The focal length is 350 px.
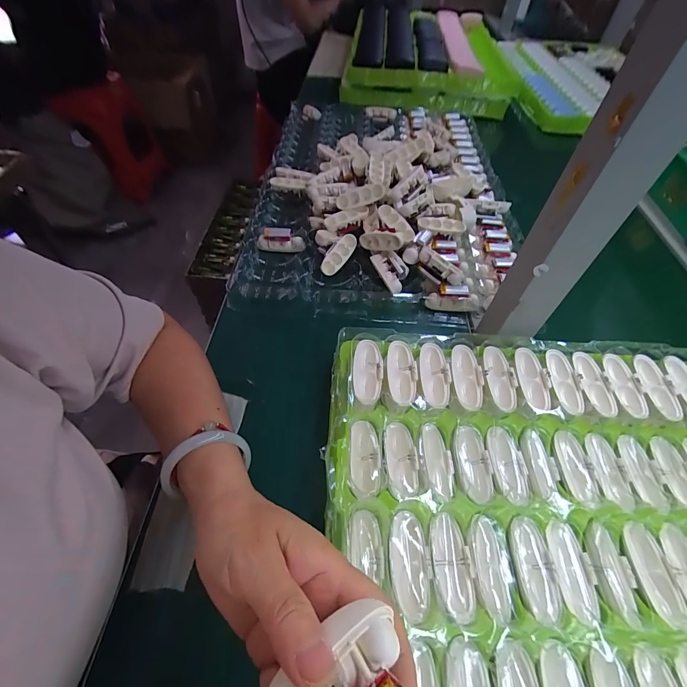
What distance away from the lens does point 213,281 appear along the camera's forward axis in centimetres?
118.7

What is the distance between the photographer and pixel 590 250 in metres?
0.273

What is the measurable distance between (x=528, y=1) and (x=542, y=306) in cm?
161.0

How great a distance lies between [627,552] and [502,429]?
0.121 meters

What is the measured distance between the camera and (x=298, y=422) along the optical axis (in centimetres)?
37.0

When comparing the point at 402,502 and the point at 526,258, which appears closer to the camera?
the point at 402,502

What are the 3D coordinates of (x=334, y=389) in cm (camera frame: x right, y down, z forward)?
(-0.9, 4.3, 32.6)

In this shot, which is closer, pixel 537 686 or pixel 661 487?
pixel 537 686

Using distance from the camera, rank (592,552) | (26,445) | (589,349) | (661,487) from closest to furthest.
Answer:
(26,445) < (592,552) < (661,487) < (589,349)

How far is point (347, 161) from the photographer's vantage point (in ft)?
1.793

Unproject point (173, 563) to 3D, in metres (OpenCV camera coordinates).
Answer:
(-0.140, 0.181, 0.288)

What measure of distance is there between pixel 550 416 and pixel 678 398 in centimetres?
12.5

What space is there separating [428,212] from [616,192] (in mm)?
267

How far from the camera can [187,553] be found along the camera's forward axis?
290 mm

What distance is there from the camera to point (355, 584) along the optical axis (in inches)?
6.62

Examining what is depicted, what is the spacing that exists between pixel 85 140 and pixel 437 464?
6.885 ft

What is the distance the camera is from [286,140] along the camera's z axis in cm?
66.4

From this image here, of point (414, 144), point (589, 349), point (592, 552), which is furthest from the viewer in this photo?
point (414, 144)

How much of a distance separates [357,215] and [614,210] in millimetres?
290

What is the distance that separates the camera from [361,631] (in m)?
0.143

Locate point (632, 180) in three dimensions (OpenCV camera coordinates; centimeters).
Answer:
(18.7, -10.6, 22.7)

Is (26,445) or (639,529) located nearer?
(26,445)

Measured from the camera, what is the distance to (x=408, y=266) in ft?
1.457
